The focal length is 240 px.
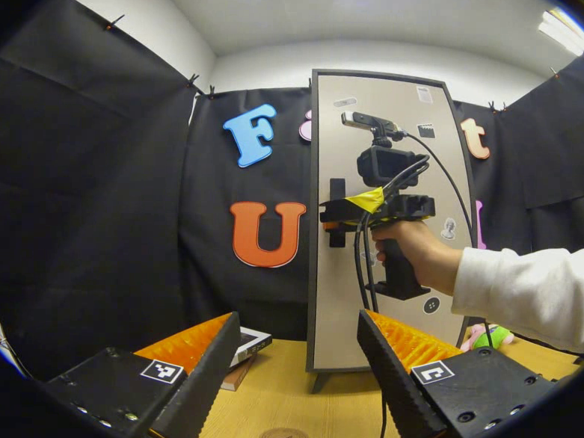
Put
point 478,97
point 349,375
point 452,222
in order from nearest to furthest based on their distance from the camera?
point 452,222 → point 349,375 → point 478,97

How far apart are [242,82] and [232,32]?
69.1cm

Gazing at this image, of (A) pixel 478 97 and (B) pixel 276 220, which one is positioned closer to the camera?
(B) pixel 276 220

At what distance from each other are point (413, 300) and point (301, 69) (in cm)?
194.3

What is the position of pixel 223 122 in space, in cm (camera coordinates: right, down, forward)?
(-34.5, -53.3, 105.1)

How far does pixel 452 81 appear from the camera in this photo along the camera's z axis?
1285 millimetres

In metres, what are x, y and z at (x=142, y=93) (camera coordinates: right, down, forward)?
(-0.629, -0.570, 0.709)

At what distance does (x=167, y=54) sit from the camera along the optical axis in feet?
3.94

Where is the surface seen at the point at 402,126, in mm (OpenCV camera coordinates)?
(250, -237, 464)

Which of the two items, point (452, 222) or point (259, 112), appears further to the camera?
point (259, 112)

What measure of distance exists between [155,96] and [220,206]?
0.64 m

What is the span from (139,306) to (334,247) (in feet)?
2.50

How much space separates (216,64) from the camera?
69.11 inches

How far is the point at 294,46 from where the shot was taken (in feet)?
5.33

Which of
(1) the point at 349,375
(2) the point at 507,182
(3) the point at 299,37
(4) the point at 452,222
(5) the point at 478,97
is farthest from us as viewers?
(3) the point at 299,37

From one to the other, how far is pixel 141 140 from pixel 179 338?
93.3 centimetres

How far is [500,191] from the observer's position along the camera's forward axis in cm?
83.8

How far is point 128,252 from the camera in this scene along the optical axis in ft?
2.31

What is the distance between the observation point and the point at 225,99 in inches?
42.90

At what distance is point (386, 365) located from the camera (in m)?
0.09

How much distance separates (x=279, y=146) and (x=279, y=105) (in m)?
0.28

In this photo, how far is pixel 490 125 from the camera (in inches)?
34.51

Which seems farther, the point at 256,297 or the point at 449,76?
the point at 449,76
